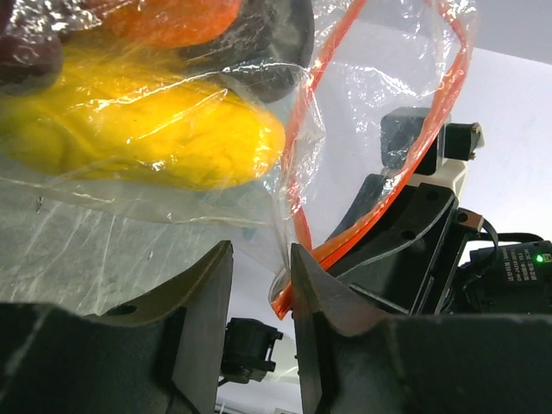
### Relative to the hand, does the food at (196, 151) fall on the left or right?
Left.

